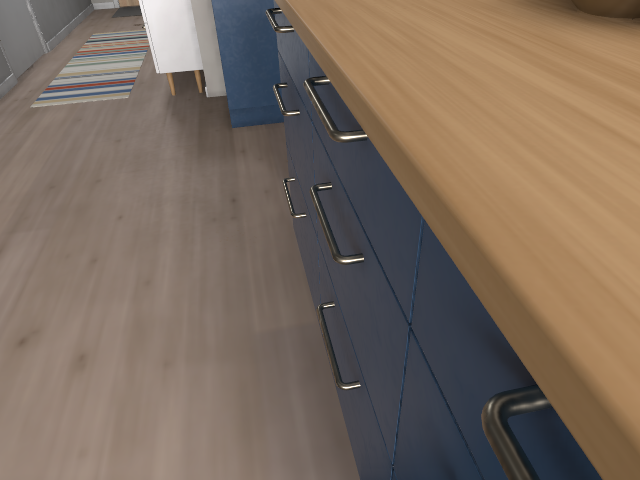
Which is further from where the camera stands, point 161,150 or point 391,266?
point 161,150

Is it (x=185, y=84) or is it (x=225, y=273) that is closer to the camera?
(x=225, y=273)

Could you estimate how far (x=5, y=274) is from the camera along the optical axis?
5.296 feet

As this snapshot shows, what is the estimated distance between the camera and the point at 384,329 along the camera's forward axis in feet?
1.743

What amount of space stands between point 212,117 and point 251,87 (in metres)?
0.411

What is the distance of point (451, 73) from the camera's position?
1.329 ft

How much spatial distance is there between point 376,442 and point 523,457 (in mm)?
523

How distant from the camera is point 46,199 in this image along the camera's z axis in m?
2.021

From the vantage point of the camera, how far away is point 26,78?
11.433ft

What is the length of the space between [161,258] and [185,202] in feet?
1.247

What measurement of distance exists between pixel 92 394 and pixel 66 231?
860mm

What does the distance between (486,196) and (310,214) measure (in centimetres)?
83.2

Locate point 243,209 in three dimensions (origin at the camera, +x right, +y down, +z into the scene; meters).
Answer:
(-0.320, -0.127, 1.898)

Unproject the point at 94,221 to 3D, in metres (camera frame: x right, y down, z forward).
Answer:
(-0.926, -0.076, 1.866)

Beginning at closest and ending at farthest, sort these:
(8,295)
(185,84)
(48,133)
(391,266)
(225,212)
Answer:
(391,266) → (8,295) → (225,212) → (48,133) → (185,84)

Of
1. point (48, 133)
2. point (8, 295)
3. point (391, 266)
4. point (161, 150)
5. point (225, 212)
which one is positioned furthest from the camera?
point (48, 133)

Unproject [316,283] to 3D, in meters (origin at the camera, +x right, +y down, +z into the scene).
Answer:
(-0.009, 0.110, 1.151)

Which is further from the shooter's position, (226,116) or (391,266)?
(226,116)

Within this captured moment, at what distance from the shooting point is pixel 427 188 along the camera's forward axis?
26.2 centimetres

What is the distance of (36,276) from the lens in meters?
1.599

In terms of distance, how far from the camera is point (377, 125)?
13.35 inches

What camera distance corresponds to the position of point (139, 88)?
3198mm

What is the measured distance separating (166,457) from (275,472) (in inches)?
10.27
